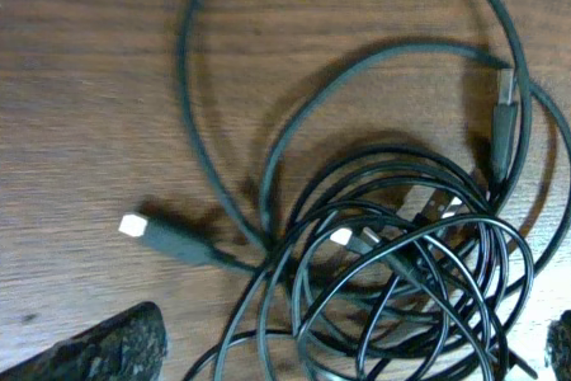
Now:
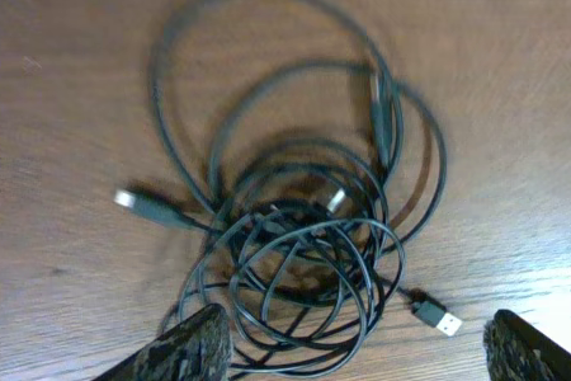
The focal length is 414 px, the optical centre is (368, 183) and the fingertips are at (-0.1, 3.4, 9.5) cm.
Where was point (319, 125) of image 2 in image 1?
[415, 130]
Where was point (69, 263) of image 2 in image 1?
[48, 306]
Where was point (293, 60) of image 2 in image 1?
[390, 38]
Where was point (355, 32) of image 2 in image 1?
out of view
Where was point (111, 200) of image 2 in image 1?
[113, 224]
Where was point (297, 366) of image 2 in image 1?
out of view
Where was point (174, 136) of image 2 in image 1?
[208, 136]
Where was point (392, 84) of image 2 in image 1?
[521, 81]
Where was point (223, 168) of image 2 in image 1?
[278, 183]
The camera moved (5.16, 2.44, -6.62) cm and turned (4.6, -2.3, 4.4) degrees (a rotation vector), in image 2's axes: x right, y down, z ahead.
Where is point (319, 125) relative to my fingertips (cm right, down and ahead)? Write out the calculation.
Same point in image 1: (415, 130)
Lens distortion: small
Corrected for the turn = (415, 130) rotated by (-4.6, 2.3, -4.4) degrees = (429, 159)
Parallax in x = 429 - 319 = 110 px
Pixels from centre = 429 - 368 = 61 px
Depth = (focal length × move right - pixels from centre × move ahead) / parallax = (414 × 5.16 - 61 × (-6.62)) / 110 = (2136.24 - (-403.82)) / 110 = 2540.06 / 110 = 23.1 cm
Right of the camera = (x - centre x) × depth / focal length = (319 - 368) × 23.1 / 414 = -2.7 cm
Down from the camera = (y - centre y) × depth / focal length = (125 - 183) × 23.1 / 414 = -3.2 cm
From the fingertips = (right, down, depth) - fingertips = (-2.7, -3.2, 23.1) - (-0.1, 3.4, 9.5) = (-2.6, -6.6, 13.6) cm
Between the fingers? no
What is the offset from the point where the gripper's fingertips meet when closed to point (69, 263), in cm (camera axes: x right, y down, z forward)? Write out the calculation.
Same point in image 1: (48, 306)
Lens distortion: small
Corrected for the turn = (48, 306) rotated by (-4.6, 2.3, -4.4) degrees = (76, 363)
Parallax in y = 363 - 263 = 100 px
Pixels from centre = 363 - 183 = 180 px
Depth = (focal length × move down - pixels from centre × move ahead) / parallax = (414 × 2.44 - 180 × (-6.62)) / 100 = (1010.16 - (-1191.6)) / 100 = 2201.76 / 100 = 22.0 cm
Right of the camera ≈ -16.1 cm
Down from the camera ≈ 4.3 cm
From the fingertips = (right, down, depth) - fingertips = (-16.1, 4.3, 22.0) - (-0.1, 3.4, 9.5) = (-16.0, 0.9, 12.5) cm
Between the fingers? no
